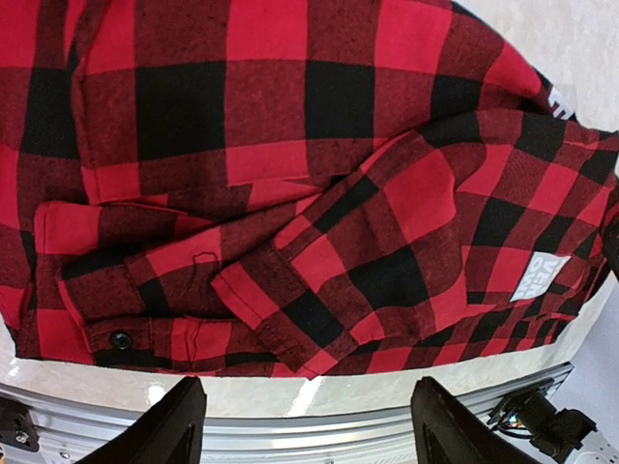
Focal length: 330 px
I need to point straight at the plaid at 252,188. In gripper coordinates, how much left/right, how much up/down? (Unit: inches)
You'd move 1.1 inches to the left and 1.5 inches up.
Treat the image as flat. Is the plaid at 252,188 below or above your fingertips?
The plaid at 252,188 appears above the fingertips in the image.
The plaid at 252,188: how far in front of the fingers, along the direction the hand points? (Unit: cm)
8.9 centimetres more.
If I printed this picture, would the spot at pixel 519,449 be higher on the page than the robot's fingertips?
No.
